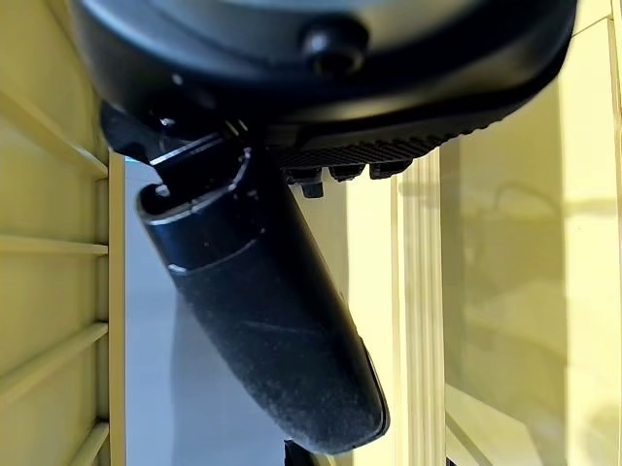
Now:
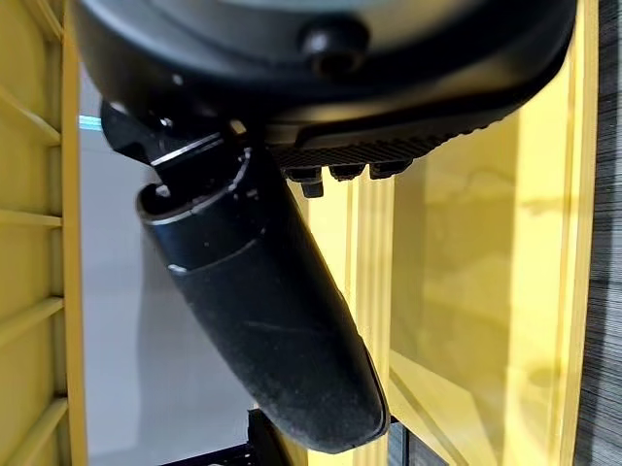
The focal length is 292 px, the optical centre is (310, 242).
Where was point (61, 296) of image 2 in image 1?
[106, 321]
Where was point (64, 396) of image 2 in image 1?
[106, 421]
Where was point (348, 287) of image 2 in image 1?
[393, 312]
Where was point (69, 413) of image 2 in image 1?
[110, 437]
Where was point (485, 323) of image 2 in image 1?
[538, 348]
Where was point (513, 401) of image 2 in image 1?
[575, 434]
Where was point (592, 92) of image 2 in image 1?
out of view
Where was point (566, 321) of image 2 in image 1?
out of view
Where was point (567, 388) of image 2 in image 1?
out of view
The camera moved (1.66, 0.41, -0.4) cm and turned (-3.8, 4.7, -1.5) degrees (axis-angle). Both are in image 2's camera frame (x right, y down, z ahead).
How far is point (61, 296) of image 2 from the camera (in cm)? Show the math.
Match in image 1: (106, 321)
Lens distortion: small
With the camera's turn undone = (106, 321) rotated by (3.8, -4.7, 1.5) degrees = (70, 299)
Shift in x = 70 - 61 = 9 px, too small to triangulate
Depth ≈ 46.8 cm
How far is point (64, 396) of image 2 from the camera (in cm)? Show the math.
Match in image 1: (106, 421)
Lens distortion: small
With the camera's turn undone = (106, 421) rotated by (3.8, -4.7, 1.5) degrees = (72, 400)
Shift in x = 72 - 64 = 8 px, too small to triangulate
Depth ≈ 47.4 cm
